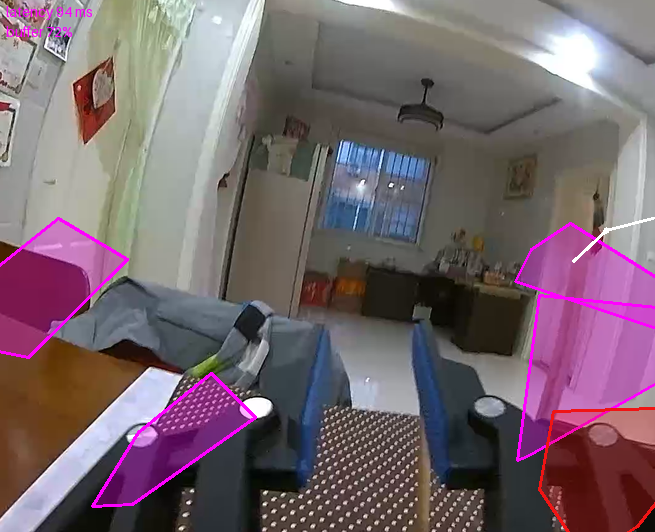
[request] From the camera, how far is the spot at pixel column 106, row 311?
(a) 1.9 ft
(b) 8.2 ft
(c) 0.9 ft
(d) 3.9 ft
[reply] (a) 1.9 ft
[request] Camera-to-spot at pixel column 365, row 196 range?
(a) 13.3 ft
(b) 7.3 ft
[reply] (a) 13.3 ft
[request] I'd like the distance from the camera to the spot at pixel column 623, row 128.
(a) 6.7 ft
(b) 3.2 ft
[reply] (a) 6.7 ft
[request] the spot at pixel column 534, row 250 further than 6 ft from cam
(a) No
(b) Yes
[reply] (b) Yes
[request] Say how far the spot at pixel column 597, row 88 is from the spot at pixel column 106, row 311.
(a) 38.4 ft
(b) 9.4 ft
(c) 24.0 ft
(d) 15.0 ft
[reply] (b) 9.4 ft
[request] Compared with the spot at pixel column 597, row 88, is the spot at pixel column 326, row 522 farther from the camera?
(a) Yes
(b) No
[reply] (b) No
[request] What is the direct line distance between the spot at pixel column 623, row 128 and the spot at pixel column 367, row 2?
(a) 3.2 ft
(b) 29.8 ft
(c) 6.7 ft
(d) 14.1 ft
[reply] (c) 6.7 ft
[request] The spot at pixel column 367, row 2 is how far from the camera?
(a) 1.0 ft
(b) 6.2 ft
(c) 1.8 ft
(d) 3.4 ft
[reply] (b) 6.2 ft
